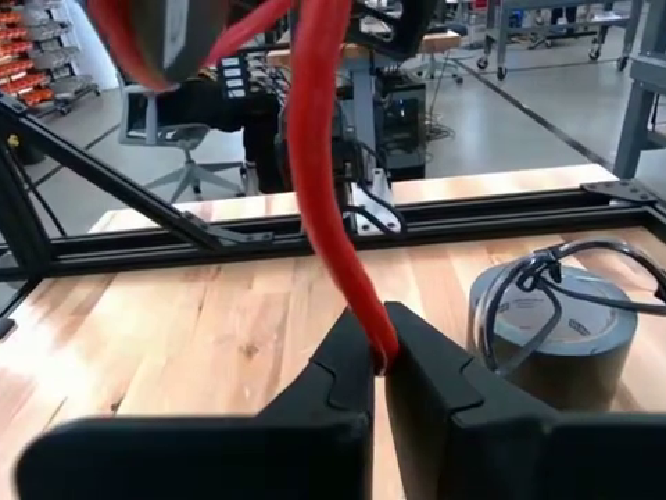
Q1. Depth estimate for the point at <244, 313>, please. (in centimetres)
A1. Its depth is about 45.6 cm.

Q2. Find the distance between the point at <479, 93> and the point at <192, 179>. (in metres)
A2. I'd say 2.714 m.

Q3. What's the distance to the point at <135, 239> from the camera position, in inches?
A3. It's about 22.6 in away.

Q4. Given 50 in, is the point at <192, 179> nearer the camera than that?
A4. no

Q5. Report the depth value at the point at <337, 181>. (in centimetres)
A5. Roughly 48.5 cm.

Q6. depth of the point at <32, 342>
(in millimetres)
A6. About 448 mm from the camera.

